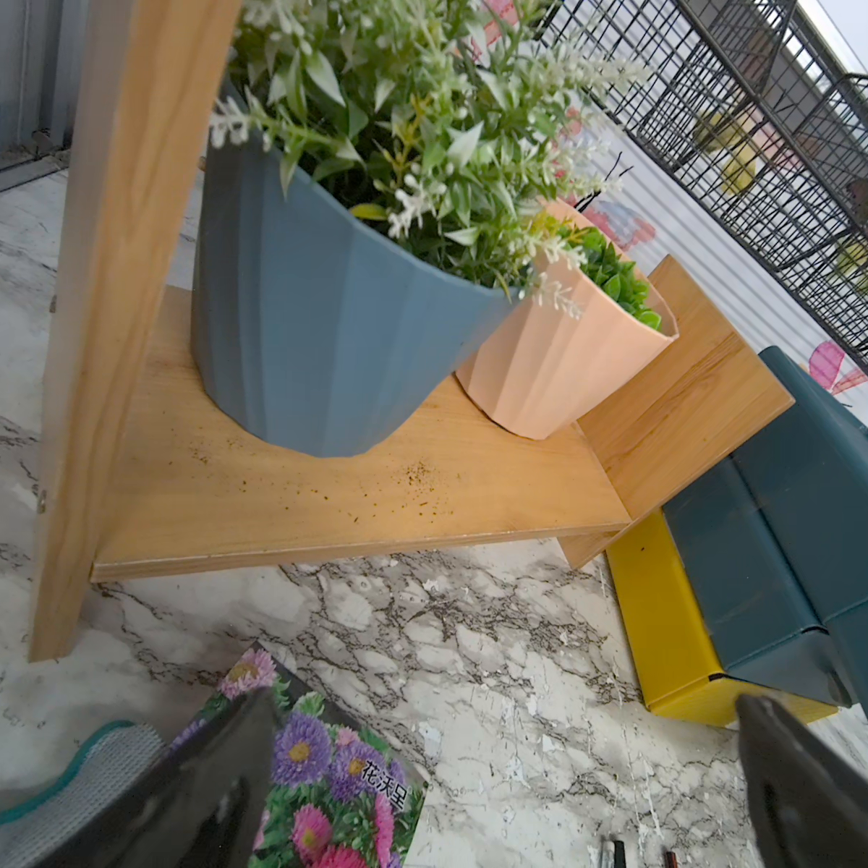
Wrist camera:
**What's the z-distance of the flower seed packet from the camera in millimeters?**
Approx. 213 millimeters.

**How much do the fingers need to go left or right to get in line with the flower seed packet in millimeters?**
Left: 70 millimeters.

